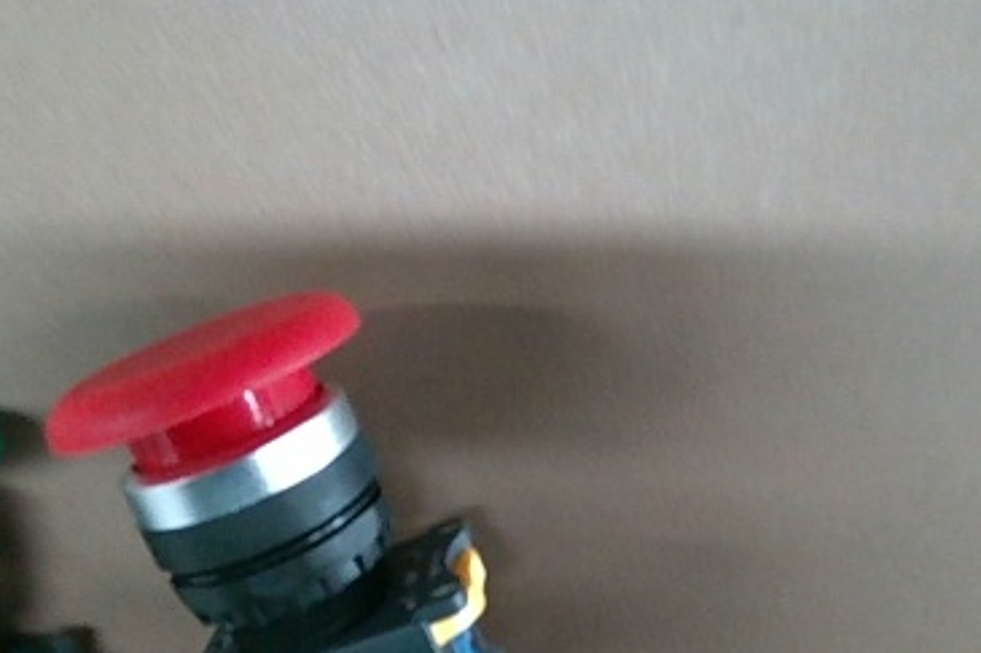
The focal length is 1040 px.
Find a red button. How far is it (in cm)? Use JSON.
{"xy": [210, 393], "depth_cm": 11.5}
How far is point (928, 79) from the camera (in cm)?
13.9
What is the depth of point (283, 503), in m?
0.12
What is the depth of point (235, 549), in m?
0.12
